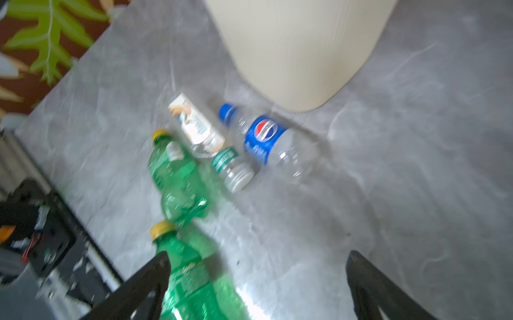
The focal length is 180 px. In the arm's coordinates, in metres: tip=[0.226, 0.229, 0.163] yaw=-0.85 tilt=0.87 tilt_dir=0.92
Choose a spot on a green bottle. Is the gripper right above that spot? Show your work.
Green bottle: at (171, 166)
Going straight down, the gripper lands at: (282, 245)
Gap right in the picture ≈ -0.136 m
Gap up in the picture ≈ 0.094 m
Picture right, in the arm's axes = (cos(yaw), sin(yaw)) = (cos(-0.85), sin(-0.85)) = (0.660, -0.751)
Picture up, in the arm's axes = (-sin(yaw), cos(yaw)) = (0.751, 0.660)
Move = gap right × picture right + gap up × picture up = -0.136 × (0.660, -0.751) + 0.094 × (0.751, 0.660) = (-0.019, 0.164) m
Goal = tip + move = (0.226, 0.229) + (-0.019, 0.164) = (0.207, 0.393) m
Length of the move = √((-0.019)² + 0.164²) = 0.165 m
Lined up (within 0.02 m)? 0.165 ≥ 0.02, so no
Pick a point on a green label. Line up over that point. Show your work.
Green label: at (227, 155)
Going straight down, the gripper lands at: (282, 245)
Gap right in the picture ≈ -0.063 m
Gap up in the picture ≈ 0.107 m
Picture right, in the arm's axes = (cos(yaw), sin(yaw)) = (cos(-0.85), sin(-0.85)) = (0.660, -0.751)
Picture up, in the arm's axes = (-sin(yaw), cos(yaw)) = (0.751, 0.660)
Move = gap right × picture right + gap up × picture up = -0.063 × (0.660, -0.751) + 0.107 × (0.751, 0.660) = (0.039, 0.118) m
Goal = tip + move = (0.226, 0.229) + (0.039, 0.118) = (0.265, 0.347) m
Length of the move = √(0.039² + 0.118²) = 0.124 m
Already lined up (within 0.02 m)? 0.124 ≥ 0.02, so no
